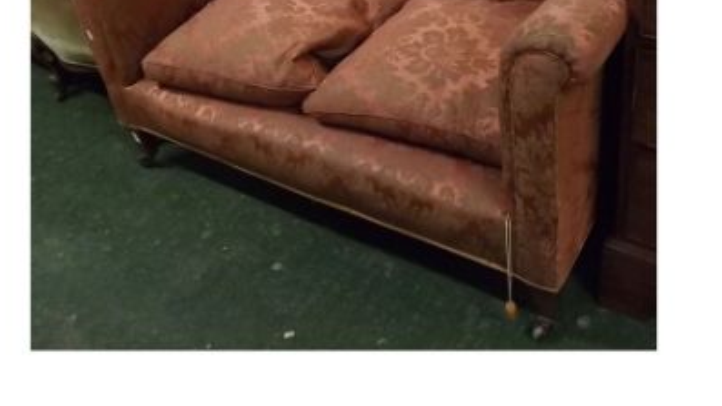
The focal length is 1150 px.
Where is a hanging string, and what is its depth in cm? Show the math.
Position in the image: (510, 270)
Edges: (508, 215), (510, 319)
Apparent size = sqrt((510 - 508)^2 + (319 - 215)^2) = 104 px
Real size: about 22.8 cm
Depth = focal length * real size / apparent size = 1150 * 22.8 / 104 = 252.1 cm
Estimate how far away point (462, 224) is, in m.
2.496
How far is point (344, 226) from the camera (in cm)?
293.6
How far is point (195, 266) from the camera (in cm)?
287.4
